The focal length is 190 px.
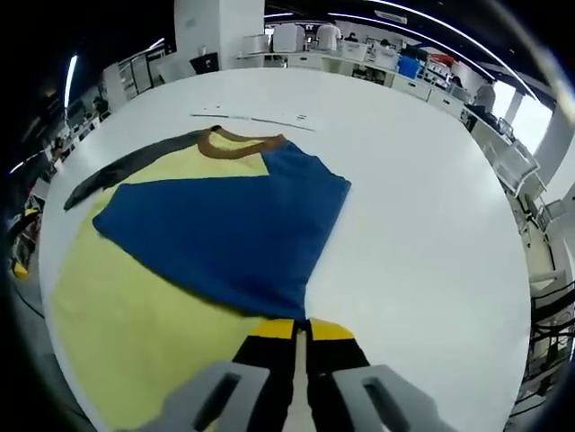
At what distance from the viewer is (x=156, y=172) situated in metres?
0.20

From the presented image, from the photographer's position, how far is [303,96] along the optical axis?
1.190 feet

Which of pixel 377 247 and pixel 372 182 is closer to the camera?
pixel 377 247

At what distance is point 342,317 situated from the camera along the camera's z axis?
0.12 metres

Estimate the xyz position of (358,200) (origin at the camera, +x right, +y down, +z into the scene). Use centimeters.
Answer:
(6.2, -3.0, 18.2)

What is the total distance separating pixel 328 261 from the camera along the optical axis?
0.476 feet

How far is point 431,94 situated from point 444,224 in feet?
6.74

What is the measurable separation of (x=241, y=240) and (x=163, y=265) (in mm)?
77

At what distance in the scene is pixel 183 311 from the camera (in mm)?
116

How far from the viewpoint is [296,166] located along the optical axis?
0.20m

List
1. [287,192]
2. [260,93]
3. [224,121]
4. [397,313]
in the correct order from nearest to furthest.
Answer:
[397,313], [287,192], [224,121], [260,93]

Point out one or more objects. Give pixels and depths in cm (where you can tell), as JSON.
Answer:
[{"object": "brown ribbed collar", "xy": [238, 144], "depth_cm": 22.9}, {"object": "tabletop", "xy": [421, 234], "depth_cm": 16.1}, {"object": "blue sleeve", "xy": [225, 234], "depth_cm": 14.8}, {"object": "dark grey sleeve", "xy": [126, 170]}]

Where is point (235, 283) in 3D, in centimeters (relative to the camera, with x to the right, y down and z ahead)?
(-4.5, 3.8, 12.8)

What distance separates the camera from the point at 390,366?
0.321 feet

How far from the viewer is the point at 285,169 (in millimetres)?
197

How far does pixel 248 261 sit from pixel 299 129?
22.2 cm

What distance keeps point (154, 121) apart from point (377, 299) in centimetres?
61.4

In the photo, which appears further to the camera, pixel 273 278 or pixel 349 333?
pixel 273 278
